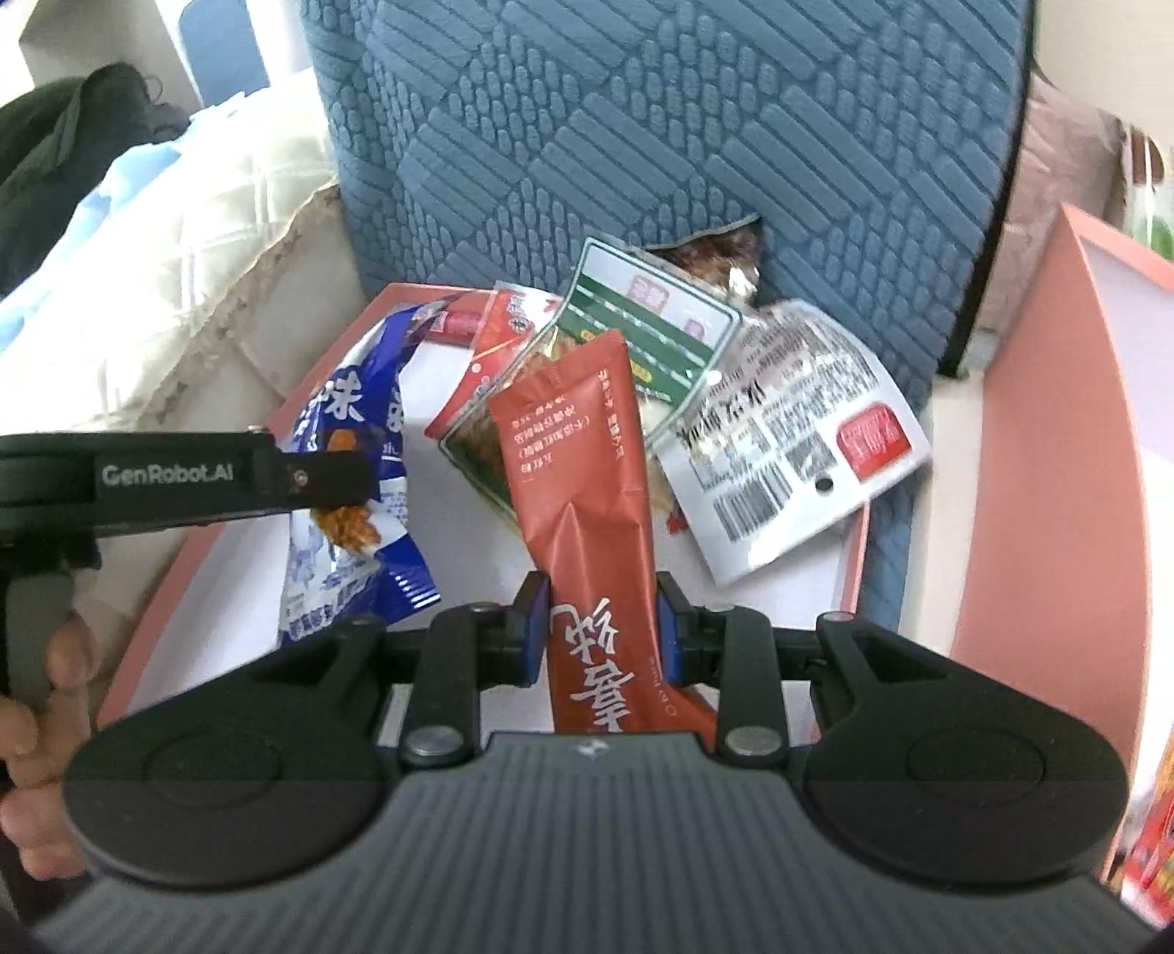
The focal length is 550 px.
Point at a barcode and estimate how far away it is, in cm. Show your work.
Location: (748, 508)
Opposite edges: (722, 524), (786, 481)
Size in pixels = sqrt((786 - 722)^2 + (524 - 481)^2) = 77 px
Physical size: about 3.1 cm
Distance = focal length * physical size / size in pixels = 550 * 3.1 / 77 = 22.1 cm
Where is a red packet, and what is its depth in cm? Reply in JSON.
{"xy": [569, 422], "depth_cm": 13.3}
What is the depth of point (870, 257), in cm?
20.6
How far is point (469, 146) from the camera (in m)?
0.243
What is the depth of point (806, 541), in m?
0.215
